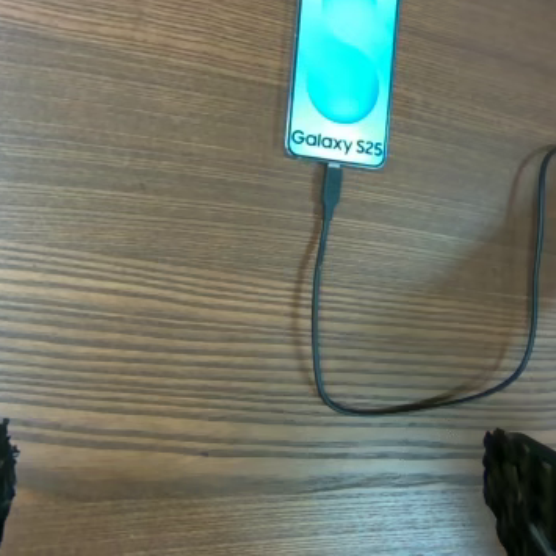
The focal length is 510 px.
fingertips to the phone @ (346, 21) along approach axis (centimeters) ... 30
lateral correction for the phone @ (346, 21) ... right
